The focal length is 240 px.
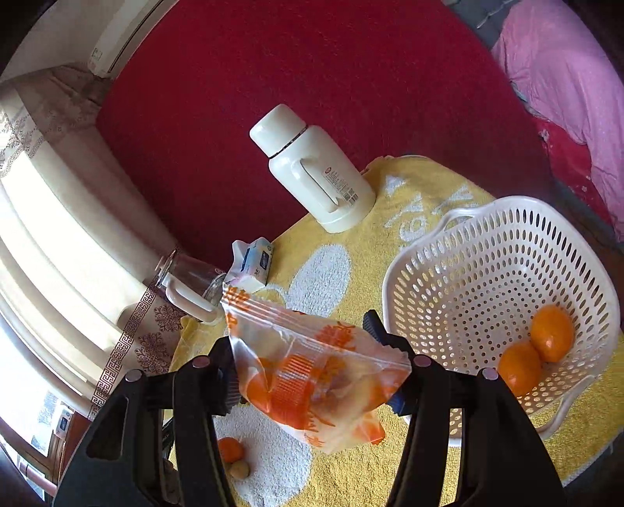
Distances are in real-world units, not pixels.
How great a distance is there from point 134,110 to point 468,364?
1.51 metres

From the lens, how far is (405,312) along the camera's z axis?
0.615 ft

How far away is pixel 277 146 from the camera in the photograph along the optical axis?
35.7 centimetres

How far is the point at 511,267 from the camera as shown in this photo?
0.16 m

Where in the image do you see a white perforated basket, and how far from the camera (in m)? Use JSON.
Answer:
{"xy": [488, 242], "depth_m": 0.173}

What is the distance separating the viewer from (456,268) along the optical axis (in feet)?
0.63

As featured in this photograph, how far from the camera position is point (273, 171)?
0.40 metres

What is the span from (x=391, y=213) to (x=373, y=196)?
0.07 metres

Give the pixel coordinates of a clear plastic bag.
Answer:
(308, 374)

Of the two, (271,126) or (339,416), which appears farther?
(271,126)

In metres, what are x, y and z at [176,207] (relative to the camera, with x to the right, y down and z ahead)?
(-0.683, -0.247, 1.079)

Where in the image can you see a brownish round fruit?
(239, 470)

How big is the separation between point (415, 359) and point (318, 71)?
38.09 inches

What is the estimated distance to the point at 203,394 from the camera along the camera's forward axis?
6.3 centimetres

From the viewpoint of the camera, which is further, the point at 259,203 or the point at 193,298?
the point at 259,203

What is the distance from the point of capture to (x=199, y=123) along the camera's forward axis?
0.86 metres

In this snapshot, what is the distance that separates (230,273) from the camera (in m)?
0.54

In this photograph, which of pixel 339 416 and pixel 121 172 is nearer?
pixel 339 416

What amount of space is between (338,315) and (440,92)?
890 millimetres

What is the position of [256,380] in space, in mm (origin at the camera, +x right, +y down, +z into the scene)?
(-19, 45, 77)
